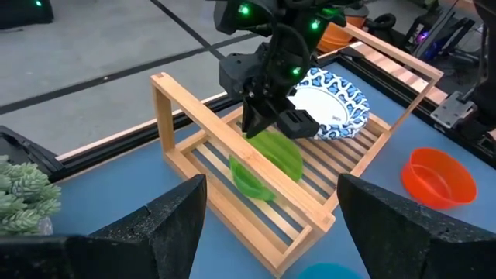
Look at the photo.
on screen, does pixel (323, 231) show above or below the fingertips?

Below.

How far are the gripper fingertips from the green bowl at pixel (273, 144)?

0.331 meters.

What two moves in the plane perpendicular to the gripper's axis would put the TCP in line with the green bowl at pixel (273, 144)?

Right 0.028 meters and down 0.099 meters.

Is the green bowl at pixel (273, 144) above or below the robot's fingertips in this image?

Above.

